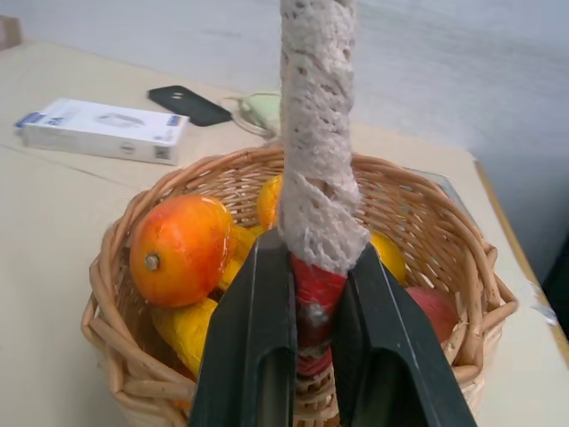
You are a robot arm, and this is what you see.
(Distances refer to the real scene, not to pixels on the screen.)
the spot at (452, 284) / the spot at (324, 39) distance	19 cm
deeper object, the spot at (324, 39) vs the spot at (168, 104)	The spot at (168, 104)
Euclidean distance the spot at (168, 104) to the spot at (249, 269)	57 cm
the spot at (490, 59) depth estimate	61 cm
the spot at (249, 269) z-depth	7 cm
far object the spot at (199, 260) vs the spot at (340, 96)	The spot at (199, 260)
depth of the spot at (452, 284)	21 cm
